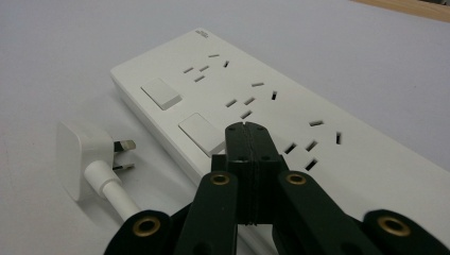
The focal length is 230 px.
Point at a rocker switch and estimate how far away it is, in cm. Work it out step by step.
Location: (203, 132)
Edge pixels: (194, 142), (212, 125)
Span in the image = sqrt((212 - 194)^2 + (142 - 125)^2) = 25 px
True span ≈ 1.3 cm
Depth = focal length * true span / span in the image = 230 * 1.3 / 25 = 12.0 cm
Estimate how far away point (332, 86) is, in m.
0.18
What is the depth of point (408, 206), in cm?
9.6
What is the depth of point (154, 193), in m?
0.13
